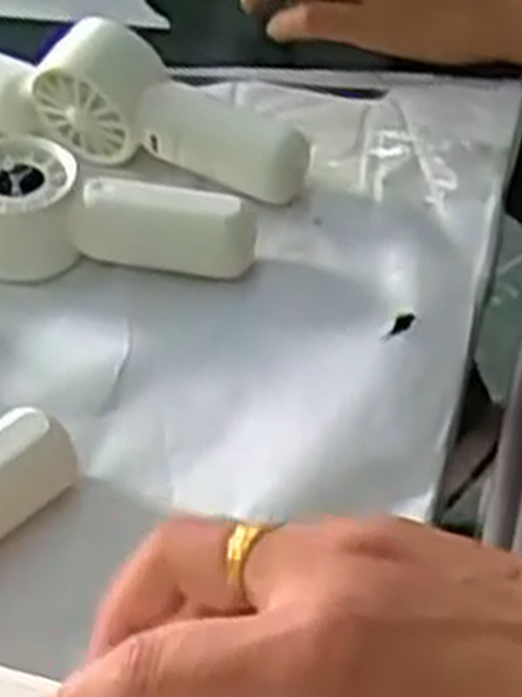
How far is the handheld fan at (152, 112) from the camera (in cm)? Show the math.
Edge pixels: (44, 56), (288, 203)
Actual size ≈ 11.3 cm
Size in pixels = √((288 - 44)² + (203 - 56)²) = 285 px
Focal length ≈ 1360 px
Distance from the camera = focal length · actual size / size in pixels = 1360 · 11.3 / 285 = 53.9 cm
